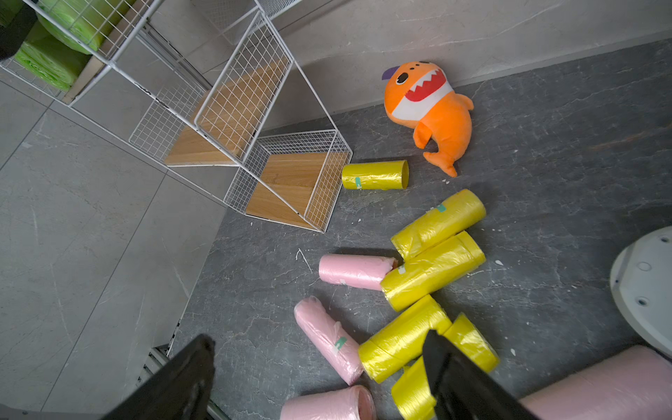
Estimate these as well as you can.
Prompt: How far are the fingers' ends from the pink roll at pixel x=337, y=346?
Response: 30.3 cm

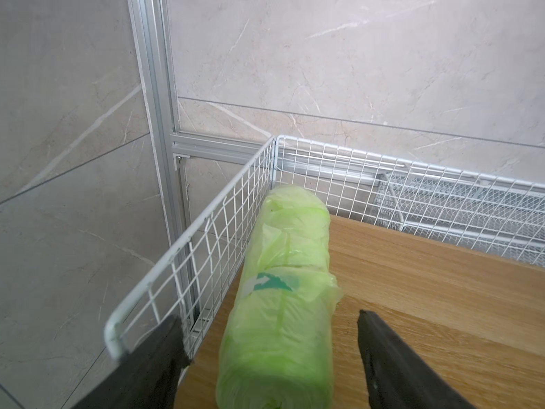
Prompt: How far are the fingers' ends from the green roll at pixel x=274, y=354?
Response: 1.6 cm

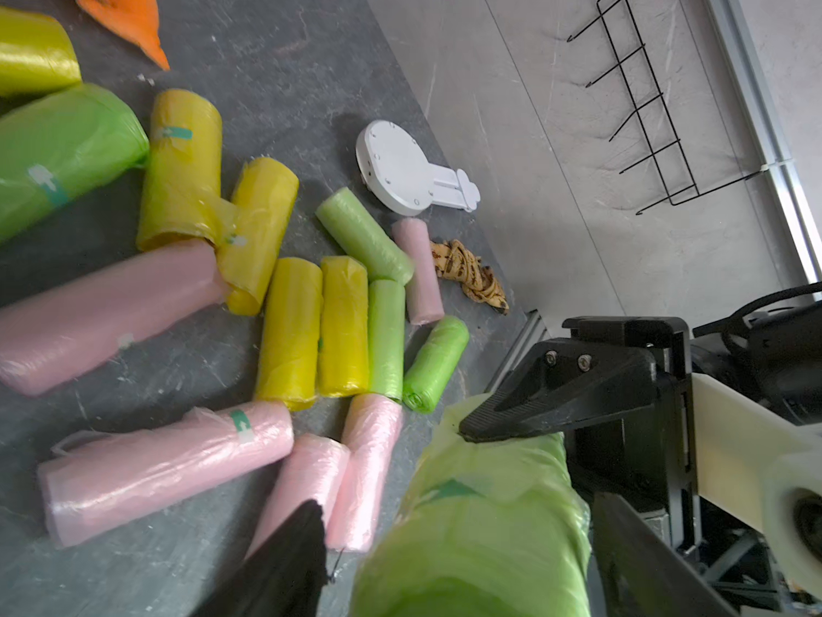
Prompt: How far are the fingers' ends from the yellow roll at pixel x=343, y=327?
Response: 30.1 cm

